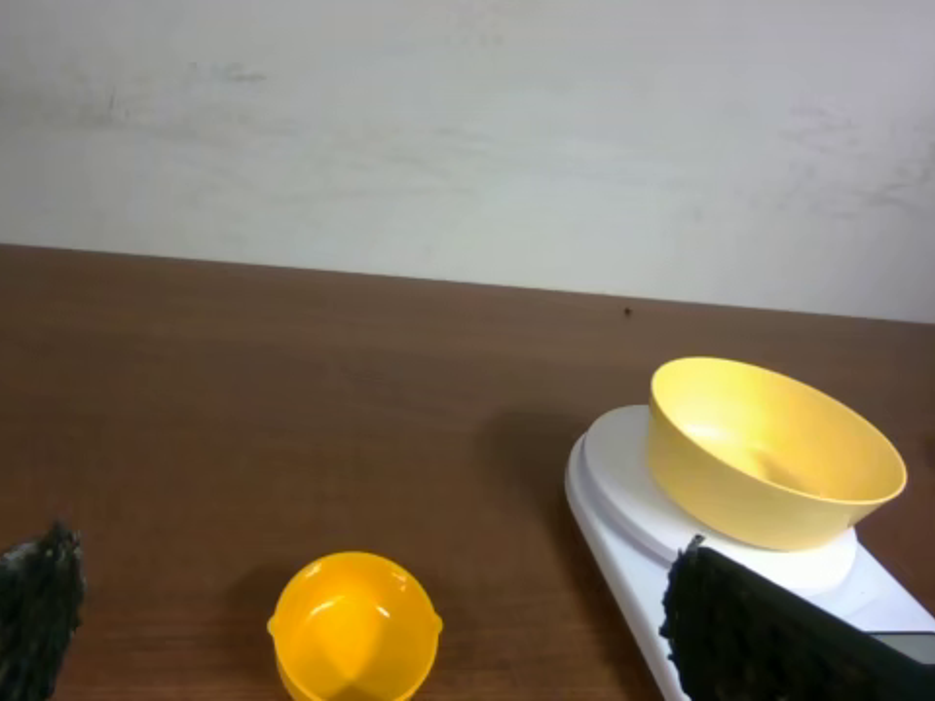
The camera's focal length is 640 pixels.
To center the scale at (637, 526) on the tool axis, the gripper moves 12.7 cm to the right and 14.5 cm down.
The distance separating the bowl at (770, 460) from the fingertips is 35.1 cm.
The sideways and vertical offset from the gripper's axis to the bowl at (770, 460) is 22.3 cm to the right and 14.5 cm down.
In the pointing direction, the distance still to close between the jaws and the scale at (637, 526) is 17.4 cm.
